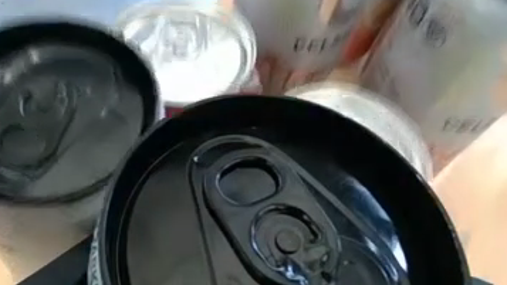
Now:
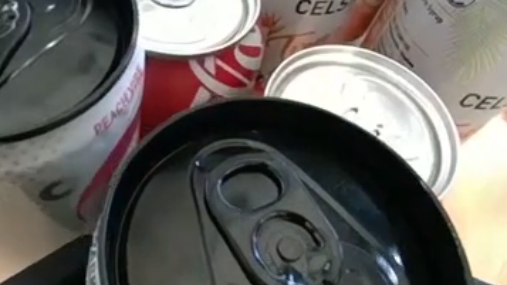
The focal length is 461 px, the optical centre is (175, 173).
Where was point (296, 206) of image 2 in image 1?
moved
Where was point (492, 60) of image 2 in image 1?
[465, 91]
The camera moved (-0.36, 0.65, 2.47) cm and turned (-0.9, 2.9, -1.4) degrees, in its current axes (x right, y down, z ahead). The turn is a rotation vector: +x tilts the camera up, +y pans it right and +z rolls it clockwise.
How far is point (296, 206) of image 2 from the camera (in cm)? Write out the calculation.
Same point in image 1: it moved, so can't triangulate
Depth by eye ~ 7.7 cm
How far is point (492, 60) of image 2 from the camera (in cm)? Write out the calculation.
Same point in image 1: (465, 91)
Lens distortion: small
Corrected for the turn = (465, 91) rotated by (0.9, -2.9, 1.4) degrees = (436, 93)
Shift in x = 436 - 492 = -56 px
Pixels from centre = 436 - 175 = 261 px
Depth = (focal length * move right - pixels from centre * move ahead) / shift = (461 * (-0.36) - 261 * 2.47) / (-56) = (-165.96 - 644.67) / (-56) = -810.63 / (-56) = 14.5 cm
